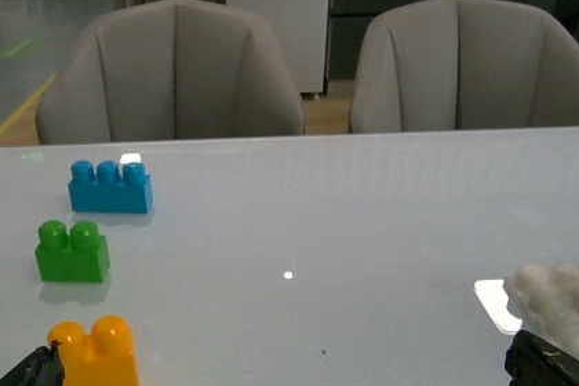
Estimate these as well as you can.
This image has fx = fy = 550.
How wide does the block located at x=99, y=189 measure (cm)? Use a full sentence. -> The width across the block located at x=99, y=189 works out to 6.1 cm.
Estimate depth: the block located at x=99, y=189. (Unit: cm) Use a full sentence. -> Relative to the camera, the block located at x=99, y=189 sits at a depth of 66.5 cm.
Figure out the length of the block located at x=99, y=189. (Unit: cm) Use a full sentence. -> Lengthwise, the block located at x=99, y=189 comes in at around 10.0 cm.
